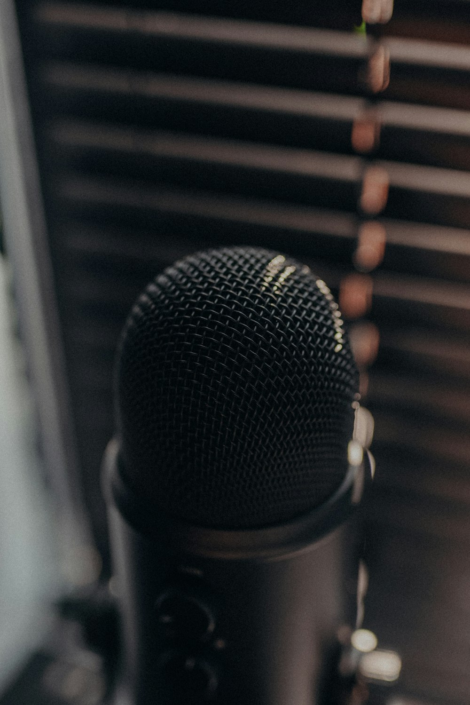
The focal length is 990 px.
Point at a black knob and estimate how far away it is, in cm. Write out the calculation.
Location: (184, 616)
Endpoints: (157, 600), (211, 633)
Apparent span = sqrt((211 - 157)**2 + (633 - 600)**2) = 63 px
Real span ~ 2.2 cm
Depth = focal length * real span / apparent span = 990 * 2.2 / 63 = 34.6 cm
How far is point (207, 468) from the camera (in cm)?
32.5
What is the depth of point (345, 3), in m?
0.444
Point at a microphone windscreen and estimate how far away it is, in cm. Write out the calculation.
Location: (234, 391)
Endpoints: (228, 526), (241, 247)
Apparent span = sqrt((241 - 228)**2 + (526 - 247)**2) = 279 px
Real span ~ 9.3 cm
Depth = focal length * real span / apparent span = 990 * 9.3 / 279 = 33.0 cm
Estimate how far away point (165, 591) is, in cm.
34.1
